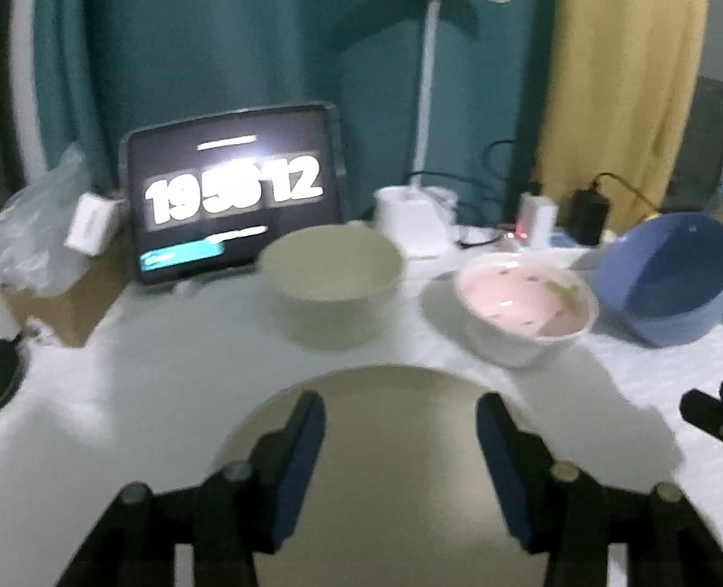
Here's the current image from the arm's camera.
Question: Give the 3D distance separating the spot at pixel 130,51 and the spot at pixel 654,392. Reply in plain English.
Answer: In the real scene, the spot at pixel 130,51 and the spot at pixel 654,392 are separated by 27.2 inches, point to point.

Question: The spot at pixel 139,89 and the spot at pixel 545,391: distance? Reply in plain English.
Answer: The straight-line distance between the spot at pixel 139,89 and the spot at pixel 545,391 is 22.4 inches.

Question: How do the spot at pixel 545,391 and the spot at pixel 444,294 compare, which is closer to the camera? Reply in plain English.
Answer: In the depth comparison of the spot at pixel 545,391 and the spot at pixel 444,294, the closer one is the spot at pixel 545,391.

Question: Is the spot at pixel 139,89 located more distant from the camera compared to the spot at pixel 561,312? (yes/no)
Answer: Yes

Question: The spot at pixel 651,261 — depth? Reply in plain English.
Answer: The spot at pixel 651,261 sits 13.1 inches from the camera.

